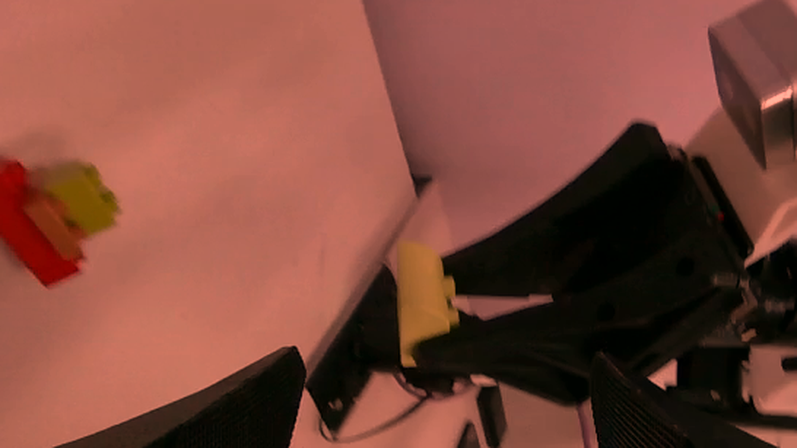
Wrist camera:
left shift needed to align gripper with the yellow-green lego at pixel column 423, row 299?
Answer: Yes.
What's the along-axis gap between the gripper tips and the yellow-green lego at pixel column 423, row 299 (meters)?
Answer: About 0.058 meters.
